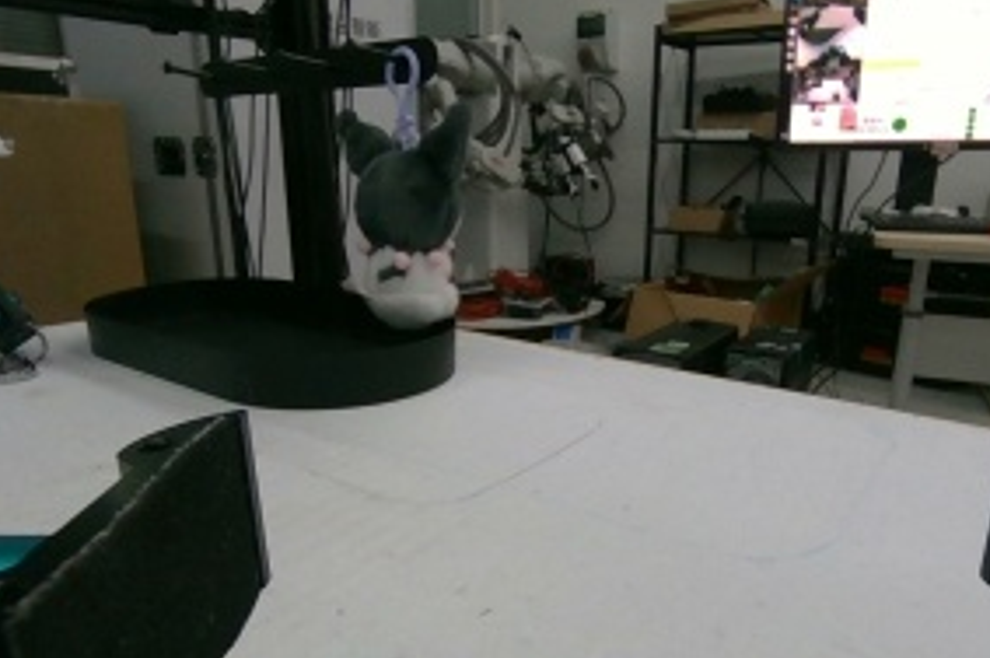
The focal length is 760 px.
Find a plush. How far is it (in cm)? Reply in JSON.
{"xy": [404, 204], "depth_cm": 45.5}
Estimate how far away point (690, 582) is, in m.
0.251
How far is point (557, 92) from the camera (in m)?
3.172
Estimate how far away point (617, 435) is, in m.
0.379
